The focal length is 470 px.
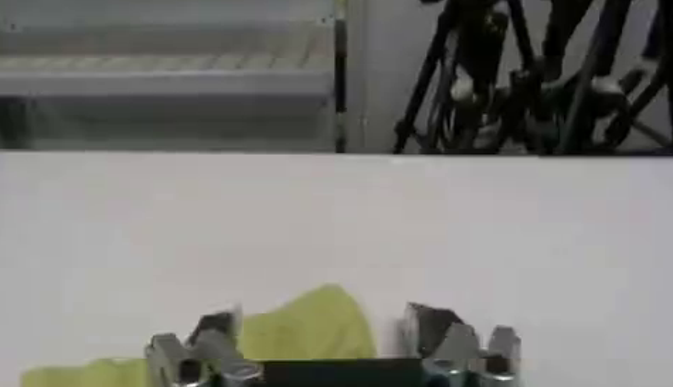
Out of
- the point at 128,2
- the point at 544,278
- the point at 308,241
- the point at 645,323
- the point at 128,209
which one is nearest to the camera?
the point at 645,323

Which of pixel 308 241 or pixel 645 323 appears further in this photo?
pixel 308 241

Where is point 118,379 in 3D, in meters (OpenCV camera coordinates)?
(-0.095, 0.080, 0.194)

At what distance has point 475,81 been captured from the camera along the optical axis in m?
0.827

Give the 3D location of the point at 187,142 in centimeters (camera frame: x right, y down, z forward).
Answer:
(-39.9, -13.5, 125.1)

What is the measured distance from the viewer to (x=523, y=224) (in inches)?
11.63

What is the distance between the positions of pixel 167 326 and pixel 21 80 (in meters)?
0.842

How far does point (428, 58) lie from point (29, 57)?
2.769ft

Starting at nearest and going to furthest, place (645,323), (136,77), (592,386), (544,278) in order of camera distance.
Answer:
(592,386), (645,323), (544,278), (136,77)

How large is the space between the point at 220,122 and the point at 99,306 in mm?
1026

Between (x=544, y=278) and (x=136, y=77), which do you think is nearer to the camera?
(x=544, y=278)

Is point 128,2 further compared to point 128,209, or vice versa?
point 128,2

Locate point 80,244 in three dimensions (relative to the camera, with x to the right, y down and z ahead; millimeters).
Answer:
(-159, 32, 282)

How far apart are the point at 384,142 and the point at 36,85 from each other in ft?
2.749

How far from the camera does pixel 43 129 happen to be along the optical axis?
1.258m

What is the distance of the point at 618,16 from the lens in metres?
0.882

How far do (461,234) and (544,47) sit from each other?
74.8cm

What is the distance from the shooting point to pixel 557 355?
0.678 feet

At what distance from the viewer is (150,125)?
4.051 ft

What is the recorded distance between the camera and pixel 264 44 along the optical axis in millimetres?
979

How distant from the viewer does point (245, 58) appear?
0.897 meters

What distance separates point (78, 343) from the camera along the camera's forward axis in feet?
0.699

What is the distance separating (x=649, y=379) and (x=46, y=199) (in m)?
0.376
